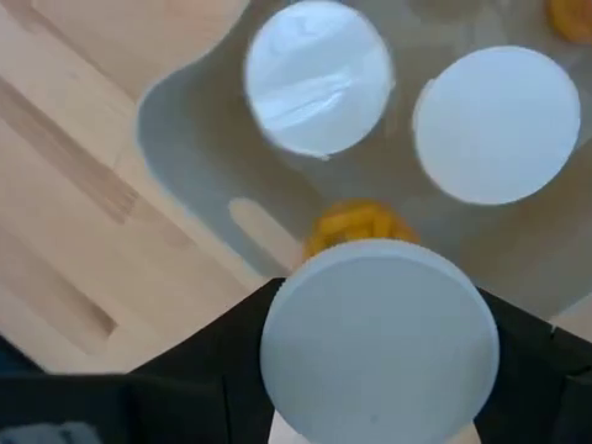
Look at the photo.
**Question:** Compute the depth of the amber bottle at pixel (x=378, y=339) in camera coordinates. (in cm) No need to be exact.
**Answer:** 7 cm

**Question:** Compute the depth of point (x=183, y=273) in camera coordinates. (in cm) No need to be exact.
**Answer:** 25 cm

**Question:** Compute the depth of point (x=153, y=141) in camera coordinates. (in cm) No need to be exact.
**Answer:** 13 cm

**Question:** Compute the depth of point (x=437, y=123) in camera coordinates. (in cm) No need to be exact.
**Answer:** 11 cm

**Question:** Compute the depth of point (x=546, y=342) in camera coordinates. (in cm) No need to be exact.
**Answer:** 6 cm

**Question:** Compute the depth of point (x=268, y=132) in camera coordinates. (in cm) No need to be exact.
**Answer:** 13 cm

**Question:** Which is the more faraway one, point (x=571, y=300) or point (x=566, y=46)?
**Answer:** point (x=566, y=46)

